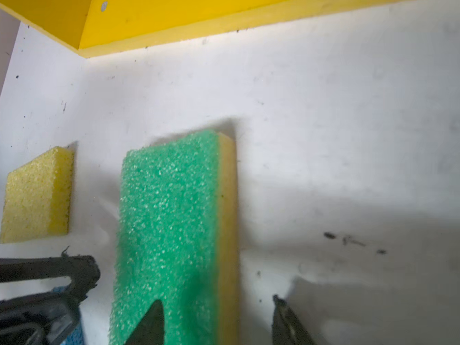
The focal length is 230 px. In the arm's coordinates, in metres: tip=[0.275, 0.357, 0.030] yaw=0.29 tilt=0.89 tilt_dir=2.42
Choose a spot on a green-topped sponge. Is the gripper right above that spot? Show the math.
Green-topped sponge: pixel (177, 254)
Where the gripper would land: (216, 310)
Gap right in the picture ≈ -0.019 m
Gap up in the picture ≈ 0.020 m
Picture right, in the arm's axes = (cos(yaw), sin(yaw)) = (cos(0.29), sin(0.29)) = (0.958, 0.286)
Picture up, in the arm's axes = (-sin(yaw), cos(yaw)) = (-0.286, 0.958)
Move = gap right × picture right + gap up × picture up = -0.019 × (0.958, 0.286) + 0.020 × (-0.286, 0.958) = (-0.024, 0.014) m
Target = tip + move = (0.275, 0.357) + (-0.024, 0.014) = (0.251, 0.371) m
Length of the move = √((-0.024)² + 0.014²) = 0.028 m
Lined up (within 0.02 m)? 0.028 ≥ 0.02, so no
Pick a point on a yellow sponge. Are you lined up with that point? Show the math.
Yellow sponge: pixel (39, 184)
Where the gripper would land: (216, 310)
Gap right in the picture ≈ -0.204 m
Gap up in the picture ≈ 0.075 m
Picture right, in the arm's axes = (cos(yaw), sin(yaw)) = (cos(0.29), sin(0.29)) = (0.958, 0.286)
Picture up, in the arm's axes = (-sin(yaw), cos(yaw)) = (-0.286, 0.958)
Move = gap right × picture right + gap up × picture up = -0.204 × (0.958, 0.286) + 0.075 × (-0.286, 0.958) = (-0.217, 0.014) m
Target = tip + move = (0.275, 0.357) + (-0.217, 0.014) = (0.058, 0.371) m
Length of the move = √((-0.217)² + 0.014²) = 0.217 m
Lined up (within 0.02 m)? 0.217 ≥ 0.02, so no
